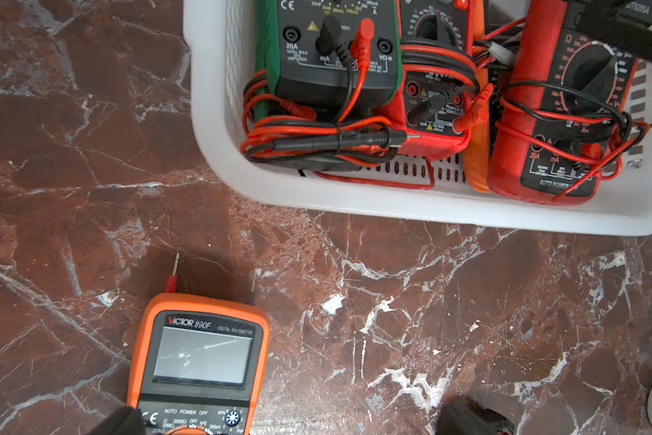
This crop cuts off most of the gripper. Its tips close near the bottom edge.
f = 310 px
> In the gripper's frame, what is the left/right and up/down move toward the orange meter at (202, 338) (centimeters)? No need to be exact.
Go 5 centimeters left and 5 centimeters down.
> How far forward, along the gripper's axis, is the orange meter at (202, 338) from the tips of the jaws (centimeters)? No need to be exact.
8 centimeters ahead.
